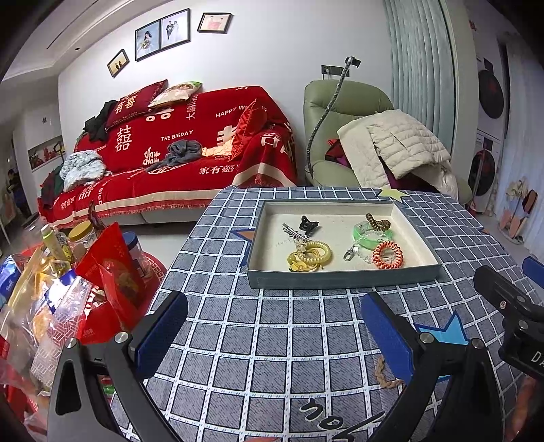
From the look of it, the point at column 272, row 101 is 146.2 centimeters from the camera.
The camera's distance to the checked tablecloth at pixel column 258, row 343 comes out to 21.0 centimeters.
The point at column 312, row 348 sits 20.2 centimeters from the camera.
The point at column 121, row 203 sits 115.0 centimeters from the camera.
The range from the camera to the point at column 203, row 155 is 137.1 centimeters.
